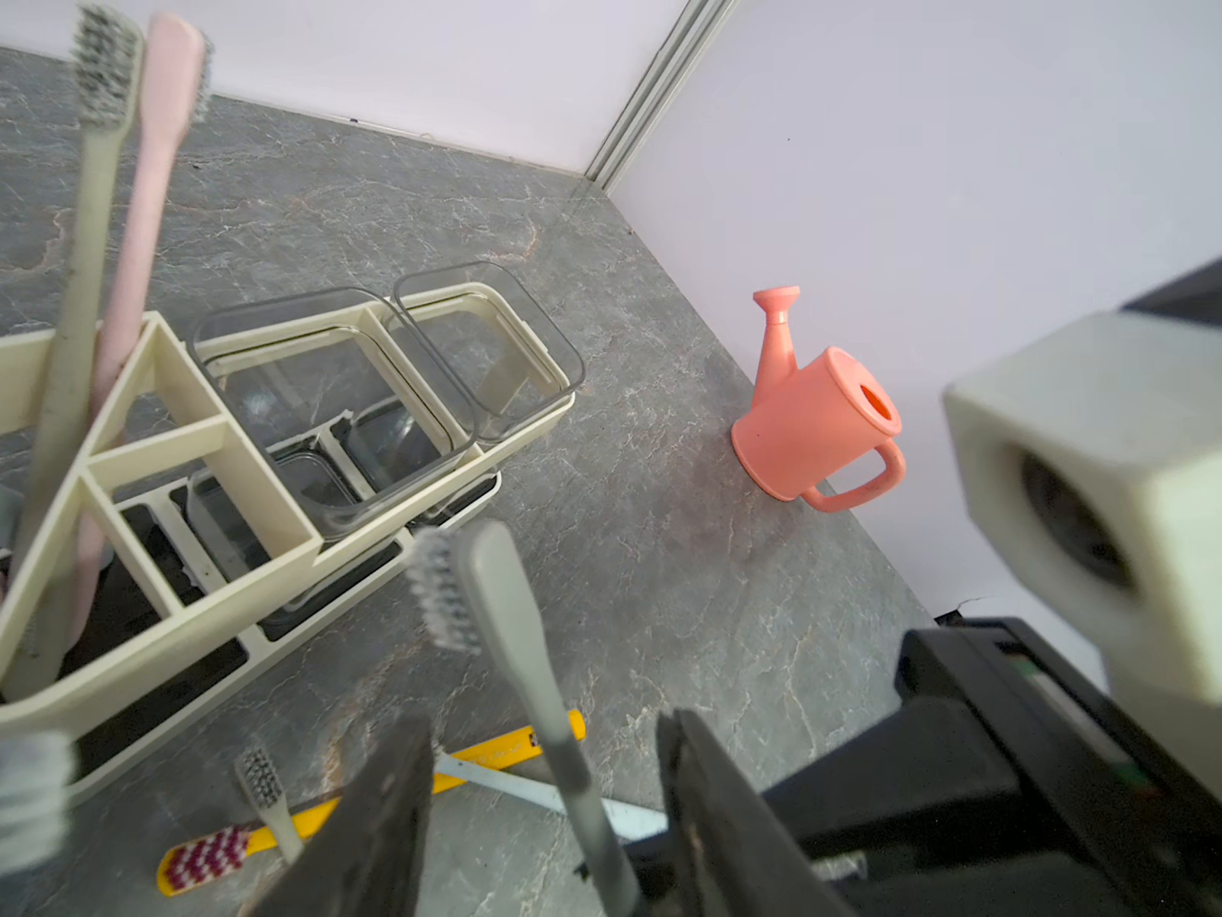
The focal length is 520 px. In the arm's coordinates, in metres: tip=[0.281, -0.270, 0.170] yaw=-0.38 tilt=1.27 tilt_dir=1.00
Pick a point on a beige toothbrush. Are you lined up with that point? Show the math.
Beige toothbrush: pixel (111, 43)
Going straight down, the gripper lands at: (537, 743)
Offset right in the image ~ -0.115 m
Offset up in the image ~ 0.100 m
Image right, in the arm's axes = (cos(yaw), sin(yaw)) = (cos(-0.38), sin(-0.38)) = (0.929, -0.371)
Image up, in the arm's axes = (-sin(yaw), cos(yaw)) = (0.371, 0.929)
Move = offset right * image right + offset up * image up = -0.115 * (0.929, -0.371) + 0.100 * (0.371, 0.929) = (-0.070, 0.136) m
Target = tip + move = (0.281, -0.270) + (-0.070, 0.136) = (0.211, -0.134) m
Distance to move = sqrt((-0.070)**2 + 0.136**2) = 0.153 m
Lined up (within 0.02 m)? 0.153 >= 0.02, so no
